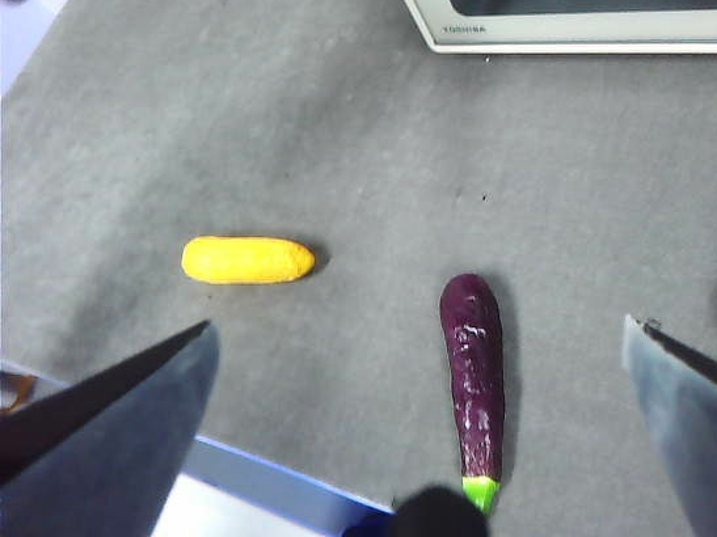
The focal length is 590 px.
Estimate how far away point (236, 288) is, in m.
0.563
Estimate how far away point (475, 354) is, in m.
0.418
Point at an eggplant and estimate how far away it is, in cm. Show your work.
Location: (469, 320)
Endpoints: (464, 274), (494, 494)
Span in the image = √((494 - 464)² + (494 - 274)²) = 222 px
Real span ≈ 15.4 cm
Depth = focal length · real span / span in the image = 590 · 15.4 / 222 = 40.9 cm
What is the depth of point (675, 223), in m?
0.445
